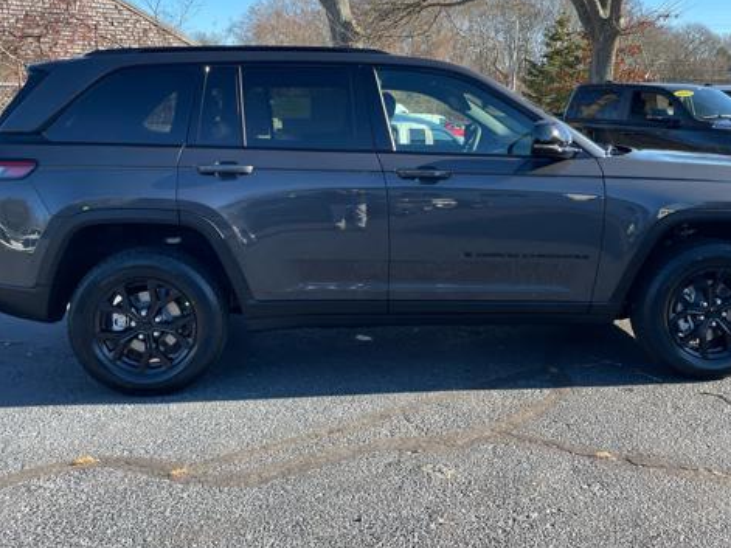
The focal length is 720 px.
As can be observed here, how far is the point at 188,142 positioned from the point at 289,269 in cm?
89

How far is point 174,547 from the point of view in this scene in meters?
2.73

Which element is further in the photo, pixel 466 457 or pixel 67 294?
pixel 67 294

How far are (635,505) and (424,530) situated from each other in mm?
889

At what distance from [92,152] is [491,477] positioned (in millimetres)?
2680

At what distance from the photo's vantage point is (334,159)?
3.94 meters

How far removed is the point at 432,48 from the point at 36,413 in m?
31.4

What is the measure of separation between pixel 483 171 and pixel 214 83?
1584 millimetres

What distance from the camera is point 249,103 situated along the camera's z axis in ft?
13.2

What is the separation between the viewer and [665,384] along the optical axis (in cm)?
415

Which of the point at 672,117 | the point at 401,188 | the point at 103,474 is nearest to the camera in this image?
the point at 103,474

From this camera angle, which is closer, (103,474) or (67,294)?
(103,474)

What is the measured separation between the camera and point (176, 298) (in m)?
4.12

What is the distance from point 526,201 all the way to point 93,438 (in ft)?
8.47

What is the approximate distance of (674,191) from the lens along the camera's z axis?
13.0 ft

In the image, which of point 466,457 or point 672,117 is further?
point 672,117

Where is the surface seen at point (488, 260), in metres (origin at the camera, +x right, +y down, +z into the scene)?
(0.69, -0.08, 4.02)

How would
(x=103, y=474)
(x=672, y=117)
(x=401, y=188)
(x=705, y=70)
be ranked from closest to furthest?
(x=103, y=474), (x=401, y=188), (x=672, y=117), (x=705, y=70)

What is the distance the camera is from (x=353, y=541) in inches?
108

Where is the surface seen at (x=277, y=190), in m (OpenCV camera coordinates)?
(-0.48, -0.46, 3.91)

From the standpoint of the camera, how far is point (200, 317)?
4.06m

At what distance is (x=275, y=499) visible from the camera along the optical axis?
3029 millimetres

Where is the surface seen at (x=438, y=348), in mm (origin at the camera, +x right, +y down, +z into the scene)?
(498, 506, 4862)
